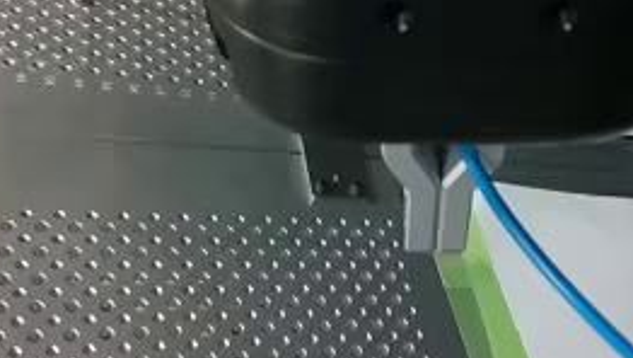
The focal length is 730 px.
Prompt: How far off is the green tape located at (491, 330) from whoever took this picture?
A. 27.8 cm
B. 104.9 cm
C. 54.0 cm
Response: C. 54.0 cm

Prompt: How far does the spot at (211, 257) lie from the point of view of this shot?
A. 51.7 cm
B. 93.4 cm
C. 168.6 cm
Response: A. 51.7 cm

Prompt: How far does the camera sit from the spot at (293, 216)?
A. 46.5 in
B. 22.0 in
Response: B. 22.0 in

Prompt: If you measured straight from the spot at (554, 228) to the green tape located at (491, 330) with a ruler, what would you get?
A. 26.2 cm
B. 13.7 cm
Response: B. 13.7 cm

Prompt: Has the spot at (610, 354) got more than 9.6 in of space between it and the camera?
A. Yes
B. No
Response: A. Yes

